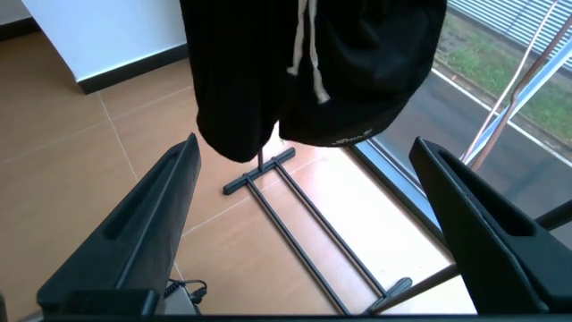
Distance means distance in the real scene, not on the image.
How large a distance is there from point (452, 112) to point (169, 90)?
1.37m

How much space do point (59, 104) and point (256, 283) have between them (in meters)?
1.38

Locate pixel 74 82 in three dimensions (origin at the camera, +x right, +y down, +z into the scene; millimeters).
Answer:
(-1175, -432, 1592)

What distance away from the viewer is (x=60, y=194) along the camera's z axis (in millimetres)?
1205

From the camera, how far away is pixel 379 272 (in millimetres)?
1060

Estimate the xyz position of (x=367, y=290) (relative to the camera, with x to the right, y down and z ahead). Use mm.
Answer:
(294, 465, 1036)

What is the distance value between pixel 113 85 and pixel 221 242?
1.12 meters

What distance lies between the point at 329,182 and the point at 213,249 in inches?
21.74

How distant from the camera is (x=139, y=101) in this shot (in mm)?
1543

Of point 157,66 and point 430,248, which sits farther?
point 157,66

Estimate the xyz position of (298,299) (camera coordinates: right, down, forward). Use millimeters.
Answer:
(48, 503, 1048)

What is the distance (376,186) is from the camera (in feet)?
4.02

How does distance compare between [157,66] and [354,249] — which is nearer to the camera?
[354,249]

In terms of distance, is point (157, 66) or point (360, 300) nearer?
point (360, 300)

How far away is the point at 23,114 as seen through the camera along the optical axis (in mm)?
1450

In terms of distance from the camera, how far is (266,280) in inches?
42.91

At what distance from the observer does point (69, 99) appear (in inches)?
59.69

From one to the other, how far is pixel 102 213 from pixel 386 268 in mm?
1141

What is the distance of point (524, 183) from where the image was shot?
2.740 feet

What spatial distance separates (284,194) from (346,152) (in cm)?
34.1

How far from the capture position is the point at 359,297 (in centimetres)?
102.8
